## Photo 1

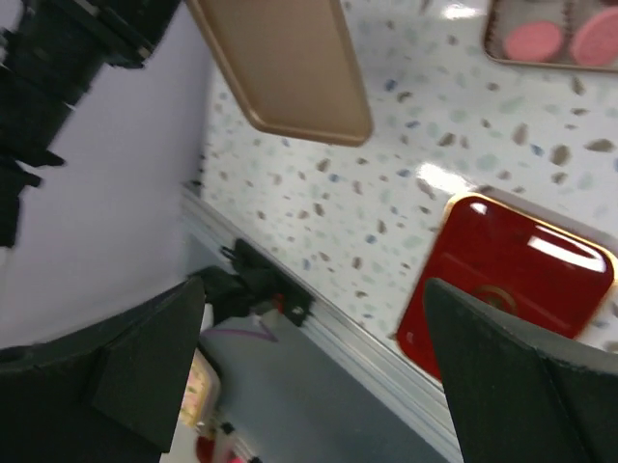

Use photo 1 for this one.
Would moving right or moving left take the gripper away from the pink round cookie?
Left.
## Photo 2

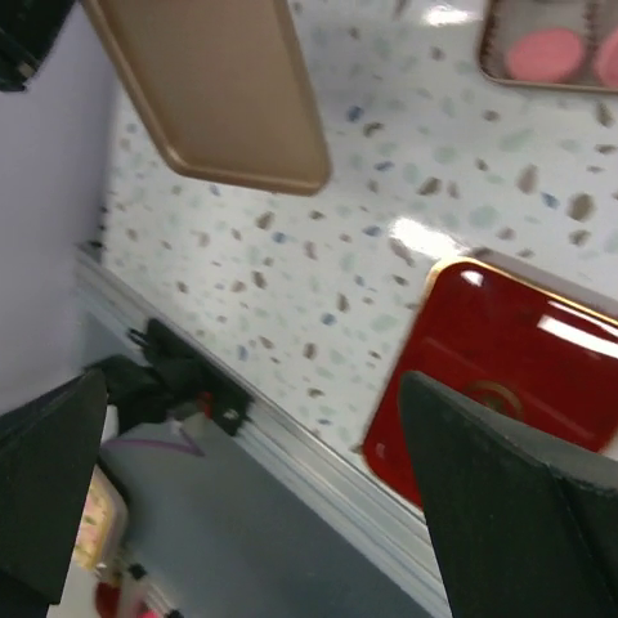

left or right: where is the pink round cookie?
Right.
